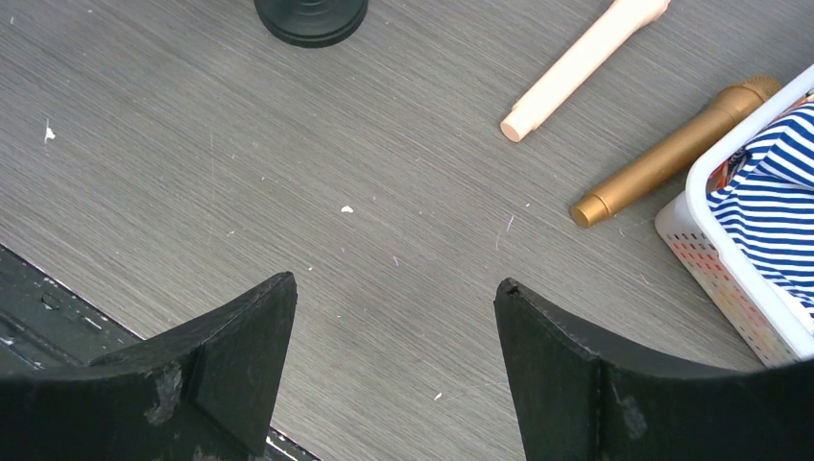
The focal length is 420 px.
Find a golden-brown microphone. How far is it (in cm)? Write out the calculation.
Position in the image: (668, 158)
Endpoints: (580, 224), (772, 77)
Apparent size = sqrt((772 - 580)^2 + (224 - 77)^2) = 242 px
Real size ≈ 23.5 cm
Distance = focal length * real size / apparent size = 420 * 23.5 / 242 = 40.8 cm
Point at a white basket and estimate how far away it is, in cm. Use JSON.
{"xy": [736, 278], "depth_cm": 29.4}
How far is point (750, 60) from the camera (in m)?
0.440
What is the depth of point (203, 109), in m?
0.389
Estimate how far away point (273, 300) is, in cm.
12.5
